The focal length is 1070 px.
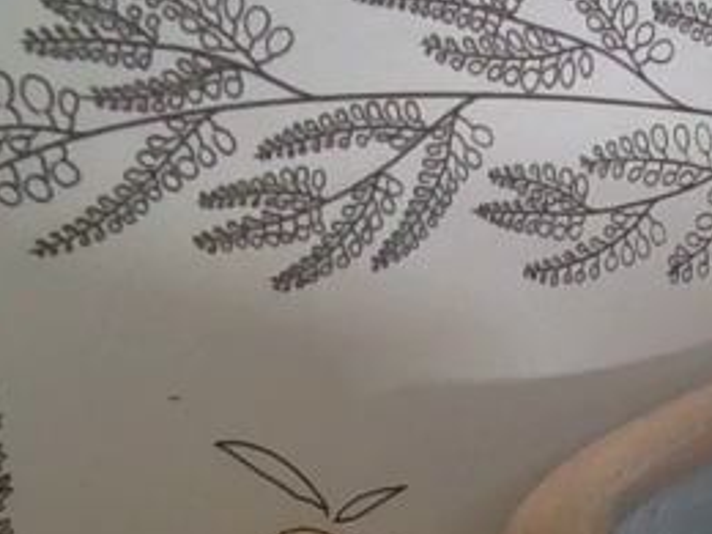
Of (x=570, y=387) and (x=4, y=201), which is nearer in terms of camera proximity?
(x=4, y=201)

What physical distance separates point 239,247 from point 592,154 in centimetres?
3.8

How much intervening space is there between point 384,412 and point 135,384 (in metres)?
0.022

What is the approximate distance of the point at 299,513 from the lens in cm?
9.4

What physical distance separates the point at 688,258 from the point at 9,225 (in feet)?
0.221

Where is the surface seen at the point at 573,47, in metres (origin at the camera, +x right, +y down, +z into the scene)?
(0.022, -0.022, 0.106)

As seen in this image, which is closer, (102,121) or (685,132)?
(102,121)

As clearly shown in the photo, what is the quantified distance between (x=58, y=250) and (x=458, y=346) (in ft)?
0.119

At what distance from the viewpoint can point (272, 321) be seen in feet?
0.306

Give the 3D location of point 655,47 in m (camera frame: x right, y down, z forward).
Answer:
(0.031, -0.023, 0.111)

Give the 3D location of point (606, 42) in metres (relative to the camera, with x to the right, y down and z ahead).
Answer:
(0.025, -0.023, 0.108)

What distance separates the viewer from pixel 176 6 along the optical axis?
9.0cm

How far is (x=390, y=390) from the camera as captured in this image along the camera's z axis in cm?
9.8

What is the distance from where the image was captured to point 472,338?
3.99 inches

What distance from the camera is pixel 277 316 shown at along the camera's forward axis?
93 millimetres

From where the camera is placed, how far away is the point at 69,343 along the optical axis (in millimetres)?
86

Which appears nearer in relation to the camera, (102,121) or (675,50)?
(102,121)

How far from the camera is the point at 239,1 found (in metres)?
0.092

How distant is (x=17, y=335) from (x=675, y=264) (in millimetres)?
66

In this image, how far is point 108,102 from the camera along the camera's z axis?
0.088m

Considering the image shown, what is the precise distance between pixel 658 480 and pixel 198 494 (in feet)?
0.151
